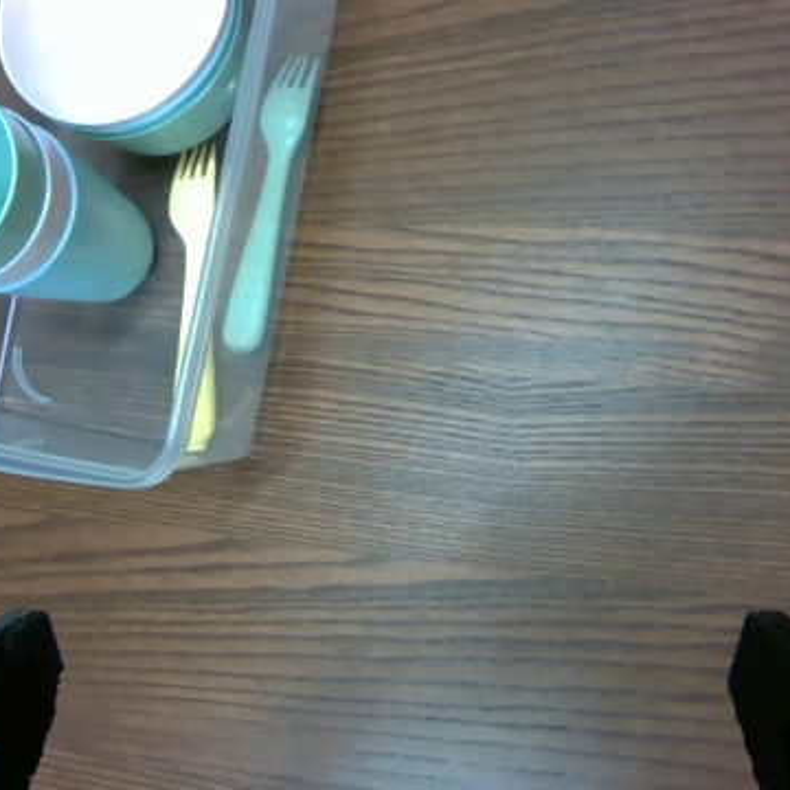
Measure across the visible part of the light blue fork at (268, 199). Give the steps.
Physical span ~ 13.6 cm
Edges: (238, 352), (297, 55)
Span in pixels = sqrt((297 - 238)**2 + (352 - 55)**2) = 303 px
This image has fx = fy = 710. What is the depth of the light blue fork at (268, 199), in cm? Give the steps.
Distance = focal length * physical span / span in pixels = 710 * 13.6 / 303 = 31.9 cm
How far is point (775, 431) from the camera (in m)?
0.31
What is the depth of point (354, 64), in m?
0.37
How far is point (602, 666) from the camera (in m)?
0.32
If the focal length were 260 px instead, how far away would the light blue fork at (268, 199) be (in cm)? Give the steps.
Distance = focal length * physical span / span in pixels = 260 * 13.6 / 303 = 11.7 cm
